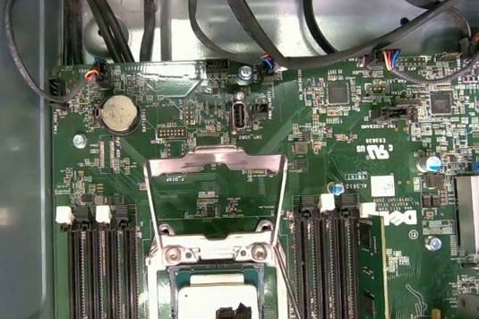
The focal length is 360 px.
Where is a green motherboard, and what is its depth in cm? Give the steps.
Position in the image: (356, 156)
Edge pixels: (55, 220), (470, 220)
Size in the image = 470 - 55 = 415 px
Actual size: about 21.9 cm
Distance = focal length * actual size / size in the image = 360 * 21.9 / 415 = 19.0 cm
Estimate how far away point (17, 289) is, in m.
0.164
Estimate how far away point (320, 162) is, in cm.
19.8
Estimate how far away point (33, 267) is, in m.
0.180
